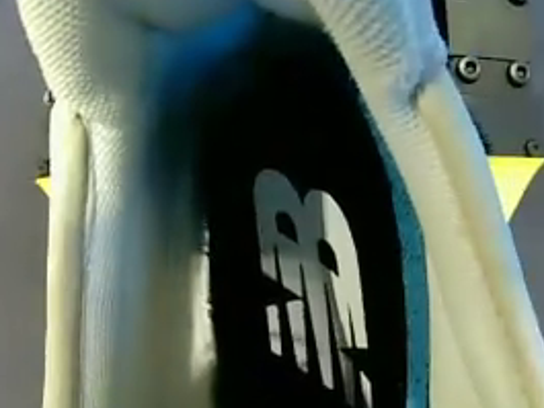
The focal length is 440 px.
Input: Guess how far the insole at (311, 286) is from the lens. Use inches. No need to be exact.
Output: 4 inches.
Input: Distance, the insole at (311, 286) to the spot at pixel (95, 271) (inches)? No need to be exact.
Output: 2 inches.
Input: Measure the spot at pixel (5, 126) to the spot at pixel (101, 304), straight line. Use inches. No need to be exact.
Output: 6 inches.
